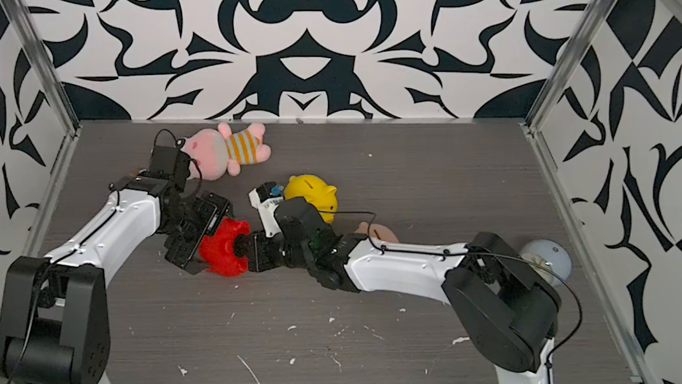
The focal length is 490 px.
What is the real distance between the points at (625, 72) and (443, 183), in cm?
41.1
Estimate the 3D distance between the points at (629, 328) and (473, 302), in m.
0.66
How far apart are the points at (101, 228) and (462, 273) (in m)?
0.41
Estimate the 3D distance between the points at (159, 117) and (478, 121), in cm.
82.5
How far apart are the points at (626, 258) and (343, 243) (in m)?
0.62
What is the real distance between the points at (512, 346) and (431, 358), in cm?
39.5
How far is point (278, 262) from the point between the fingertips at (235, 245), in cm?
12.8
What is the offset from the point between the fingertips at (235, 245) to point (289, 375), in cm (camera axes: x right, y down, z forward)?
9.9, 21.7, -6.0
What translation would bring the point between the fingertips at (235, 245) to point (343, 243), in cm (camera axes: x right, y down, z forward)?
17.9, -3.1, -18.6
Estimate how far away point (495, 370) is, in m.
0.57
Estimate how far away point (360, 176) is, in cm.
115.1
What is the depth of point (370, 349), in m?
0.88
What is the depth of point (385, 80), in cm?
118.3
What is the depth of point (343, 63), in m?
1.14
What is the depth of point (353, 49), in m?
1.11
